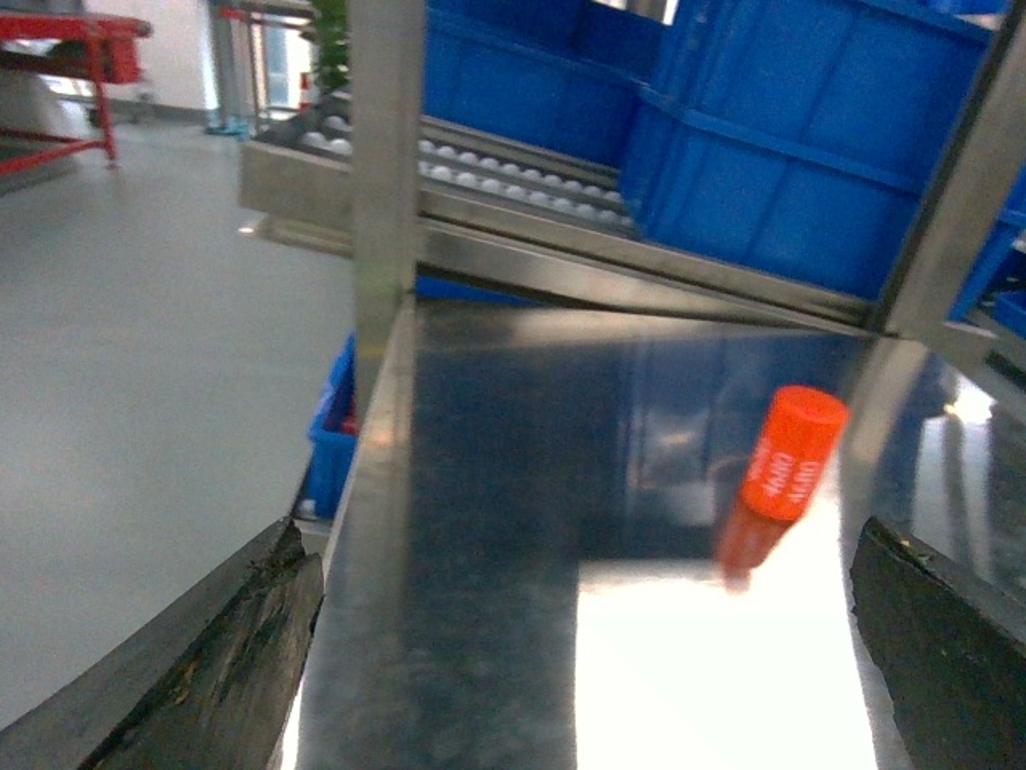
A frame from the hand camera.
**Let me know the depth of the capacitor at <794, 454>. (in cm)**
approximately 41.7 cm

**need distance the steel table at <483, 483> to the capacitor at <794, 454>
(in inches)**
approximately 8.1 in

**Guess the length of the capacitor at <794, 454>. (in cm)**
approximately 9.3 cm

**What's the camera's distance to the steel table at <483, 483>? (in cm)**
approximately 44.4 cm

